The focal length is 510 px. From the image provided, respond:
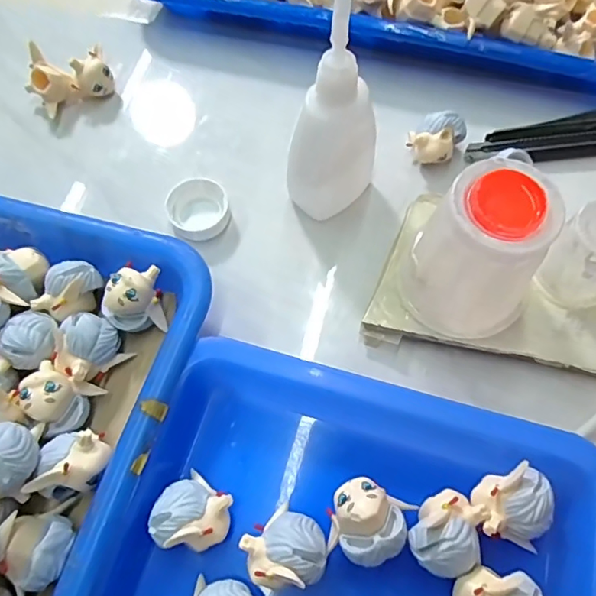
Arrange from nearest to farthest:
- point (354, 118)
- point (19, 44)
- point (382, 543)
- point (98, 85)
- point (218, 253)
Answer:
point (382, 543)
point (354, 118)
point (218, 253)
point (98, 85)
point (19, 44)

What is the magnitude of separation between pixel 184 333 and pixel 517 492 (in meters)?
0.14

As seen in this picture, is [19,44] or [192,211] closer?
[192,211]

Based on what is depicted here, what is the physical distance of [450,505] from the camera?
7.11 inches

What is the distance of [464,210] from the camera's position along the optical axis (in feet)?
0.59

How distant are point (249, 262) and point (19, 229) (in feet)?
0.34

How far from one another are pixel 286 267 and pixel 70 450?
0.12 m

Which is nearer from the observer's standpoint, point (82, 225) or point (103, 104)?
point (82, 225)

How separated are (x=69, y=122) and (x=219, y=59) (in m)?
0.10

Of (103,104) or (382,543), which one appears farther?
(103,104)

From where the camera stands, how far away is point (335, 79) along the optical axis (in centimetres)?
19.3

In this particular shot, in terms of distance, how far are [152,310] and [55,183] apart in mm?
106

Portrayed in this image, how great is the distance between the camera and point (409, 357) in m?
0.23

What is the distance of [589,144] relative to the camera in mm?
267

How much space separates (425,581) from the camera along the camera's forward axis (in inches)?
7.10

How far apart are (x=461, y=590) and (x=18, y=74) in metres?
0.34

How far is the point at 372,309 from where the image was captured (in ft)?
0.75

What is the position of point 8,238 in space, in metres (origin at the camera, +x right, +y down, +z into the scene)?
(-0.134, -0.027, 0.237)

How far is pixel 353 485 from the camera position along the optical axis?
0.616 ft

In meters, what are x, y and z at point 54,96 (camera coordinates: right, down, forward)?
(-0.134, -0.111, 0.281)

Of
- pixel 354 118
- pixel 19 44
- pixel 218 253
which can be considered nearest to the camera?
pixel 354 118

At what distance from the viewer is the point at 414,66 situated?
29.9 centimetres

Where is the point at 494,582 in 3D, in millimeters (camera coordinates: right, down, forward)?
(66, 95, 171)
